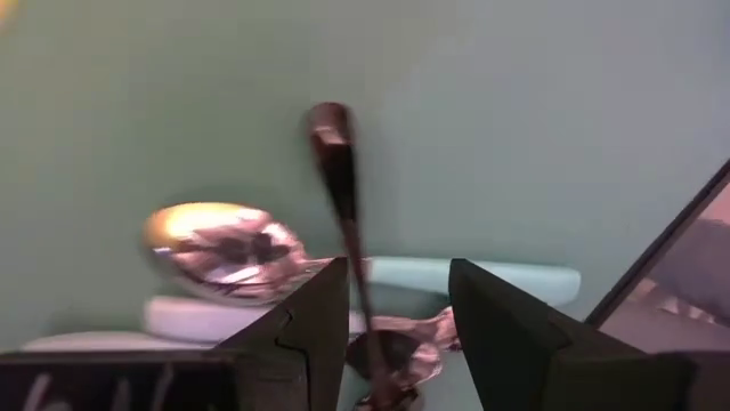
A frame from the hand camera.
How far is it, along the gripper's heading, from the fingertips to the silver bowl at x=222, y=242? Around 29 millimeters forward.
If the hand keeps moving straight where it points, how far until the fingertips are level with the black-handled spoon at x=338, y=171? 41 millimeters in the pointing direction.
The black-handled spoon at x=338, y=171, left of the hand or right of it? Pretty sure it's left.
Tell me whether the hand should shift up or down, as the wrist camera sees it, to point at the black-handled spoon at x=338, y=171. Should be up.
What direction, left or right, puts the gripper in line with the silver bowl at x=222, y=242? Left, that's it.
